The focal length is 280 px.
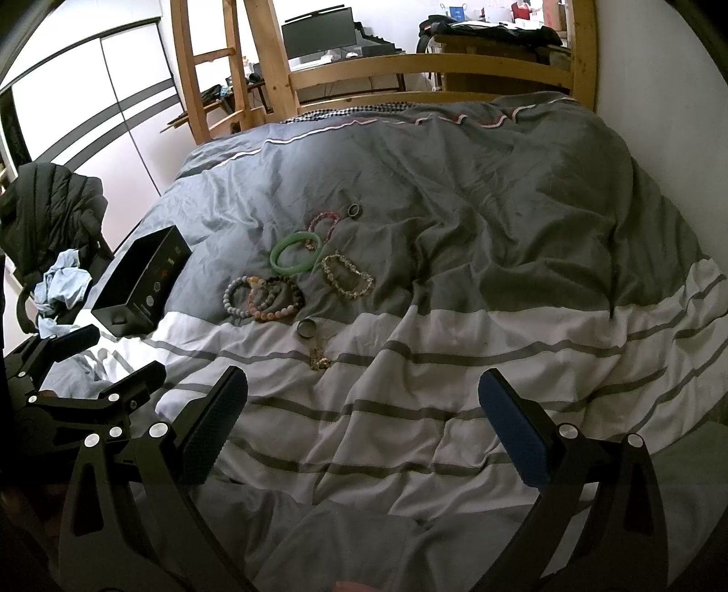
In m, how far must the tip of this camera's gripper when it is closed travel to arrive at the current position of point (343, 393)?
0.115

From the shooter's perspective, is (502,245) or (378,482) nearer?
(378,482)

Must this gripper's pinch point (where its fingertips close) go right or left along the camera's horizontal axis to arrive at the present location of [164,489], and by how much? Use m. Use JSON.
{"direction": "left", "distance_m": 0.048}

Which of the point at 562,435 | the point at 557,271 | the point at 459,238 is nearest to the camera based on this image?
the point at 562,435

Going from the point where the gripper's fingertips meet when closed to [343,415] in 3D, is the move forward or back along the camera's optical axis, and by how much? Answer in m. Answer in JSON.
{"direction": "forward", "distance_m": 0.085}

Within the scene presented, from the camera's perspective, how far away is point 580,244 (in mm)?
244

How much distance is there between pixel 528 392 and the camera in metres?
0.177

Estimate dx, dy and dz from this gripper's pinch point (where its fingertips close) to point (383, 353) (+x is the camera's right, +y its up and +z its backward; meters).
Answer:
(0.015, -0.012, -0.100)

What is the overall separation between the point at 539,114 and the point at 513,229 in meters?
0.346

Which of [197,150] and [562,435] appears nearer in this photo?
[562,435]

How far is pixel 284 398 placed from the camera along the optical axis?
0.749 ft

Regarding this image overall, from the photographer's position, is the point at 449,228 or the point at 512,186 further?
the point at 512,186

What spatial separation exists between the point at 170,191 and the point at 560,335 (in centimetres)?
87.4

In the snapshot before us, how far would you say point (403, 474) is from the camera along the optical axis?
7.09 inches

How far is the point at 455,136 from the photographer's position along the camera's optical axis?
45.1cm

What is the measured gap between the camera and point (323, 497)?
176 millimetres

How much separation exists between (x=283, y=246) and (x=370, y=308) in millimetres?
175

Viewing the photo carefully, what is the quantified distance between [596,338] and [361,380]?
21.3cm

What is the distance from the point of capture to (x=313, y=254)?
34.8cm

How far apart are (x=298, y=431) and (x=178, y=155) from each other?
2833 mm

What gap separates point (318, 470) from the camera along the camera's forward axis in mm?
191

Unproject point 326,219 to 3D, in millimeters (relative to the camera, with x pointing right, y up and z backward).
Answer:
(-55, 110, -398)

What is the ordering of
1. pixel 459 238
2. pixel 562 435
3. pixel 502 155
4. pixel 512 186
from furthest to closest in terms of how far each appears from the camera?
pixel 502 155, pixel 512 186, pixel 459 238, pixel 562 435

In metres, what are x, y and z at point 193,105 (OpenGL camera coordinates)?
(-0.506, 0.560, -0.575)

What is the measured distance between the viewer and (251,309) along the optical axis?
0.299 m

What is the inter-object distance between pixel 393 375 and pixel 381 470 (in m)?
0.080

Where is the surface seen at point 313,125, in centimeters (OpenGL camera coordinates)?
(-12.9, 43.0, -61.7)
